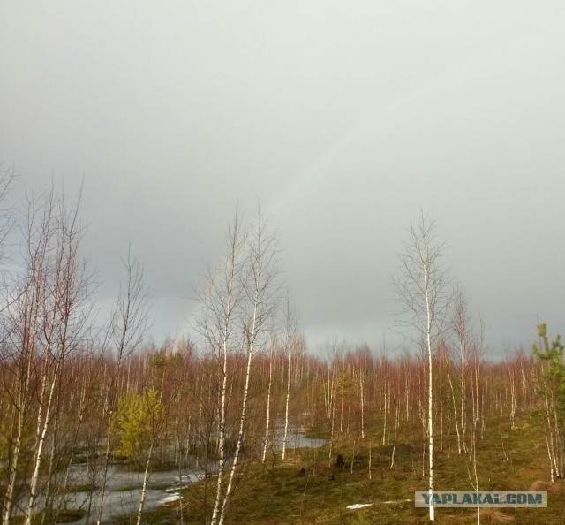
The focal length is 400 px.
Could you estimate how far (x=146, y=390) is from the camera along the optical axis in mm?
29484

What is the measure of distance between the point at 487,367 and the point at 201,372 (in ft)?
258

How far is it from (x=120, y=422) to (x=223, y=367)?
20857 millimetres

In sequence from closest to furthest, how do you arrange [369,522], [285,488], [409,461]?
[369,522]
[285,488]
[409,461]

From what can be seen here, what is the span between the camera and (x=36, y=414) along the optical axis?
10094 mm

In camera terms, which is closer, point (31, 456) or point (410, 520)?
point (31, 456)

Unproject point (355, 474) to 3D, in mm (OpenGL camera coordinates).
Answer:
(4018, -11663, -21812)

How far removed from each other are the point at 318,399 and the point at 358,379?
24.7ft

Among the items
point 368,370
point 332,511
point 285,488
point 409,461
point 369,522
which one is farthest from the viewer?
point 368,370

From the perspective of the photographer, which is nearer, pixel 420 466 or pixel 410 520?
pixel 410 520

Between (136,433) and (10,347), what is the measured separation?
20176 mm

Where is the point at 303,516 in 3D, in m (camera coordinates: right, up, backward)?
(0.78, -9.60, -14.95)

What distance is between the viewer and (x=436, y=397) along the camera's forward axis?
33.5m

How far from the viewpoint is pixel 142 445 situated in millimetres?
24375

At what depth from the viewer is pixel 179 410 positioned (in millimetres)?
21516

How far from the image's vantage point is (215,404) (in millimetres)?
10828

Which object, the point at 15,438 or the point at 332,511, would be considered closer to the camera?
the point at 15,438

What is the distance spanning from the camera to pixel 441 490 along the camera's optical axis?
56.3 feet

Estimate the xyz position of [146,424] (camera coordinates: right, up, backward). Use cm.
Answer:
(-826, -988, -2411)

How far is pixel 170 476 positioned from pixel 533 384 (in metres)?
22.1

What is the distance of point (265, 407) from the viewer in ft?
94.6

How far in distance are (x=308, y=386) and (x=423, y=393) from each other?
18.5 m

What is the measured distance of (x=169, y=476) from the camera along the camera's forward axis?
25453 millimetres
